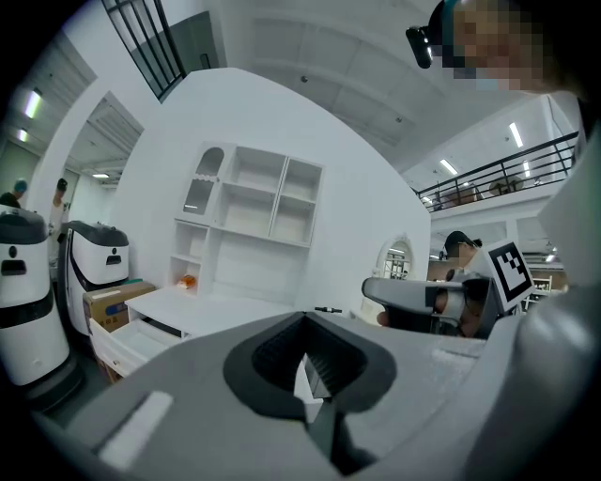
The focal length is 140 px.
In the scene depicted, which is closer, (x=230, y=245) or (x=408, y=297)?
(x=408, y=297)

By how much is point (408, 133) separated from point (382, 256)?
4655 mm

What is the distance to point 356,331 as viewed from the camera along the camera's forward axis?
0.259 ft

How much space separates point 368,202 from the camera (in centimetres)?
127.1

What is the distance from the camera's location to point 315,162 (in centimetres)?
118.9

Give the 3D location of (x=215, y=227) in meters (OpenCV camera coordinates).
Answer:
(-0.554, -0.091, 0.827)

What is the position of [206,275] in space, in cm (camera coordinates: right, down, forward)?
(-66.0, 23.3, 85.8)

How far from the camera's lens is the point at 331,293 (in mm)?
1166

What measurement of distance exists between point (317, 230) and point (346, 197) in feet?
1.357

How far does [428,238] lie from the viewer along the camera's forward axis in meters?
1.452

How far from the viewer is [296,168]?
1.027m

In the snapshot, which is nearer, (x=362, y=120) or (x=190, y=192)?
(x=190, y=192)

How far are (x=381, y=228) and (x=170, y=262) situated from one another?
177.9 centimetres

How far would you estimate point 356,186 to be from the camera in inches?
49.34

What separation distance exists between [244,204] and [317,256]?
73.0cm

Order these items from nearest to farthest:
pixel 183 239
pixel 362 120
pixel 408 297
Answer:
pixel 408 297 → pixel 183 239 → pixel 362 120

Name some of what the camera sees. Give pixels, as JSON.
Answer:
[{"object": "open drawer", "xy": [142, 339]}]

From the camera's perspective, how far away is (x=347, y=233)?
1.212 metres
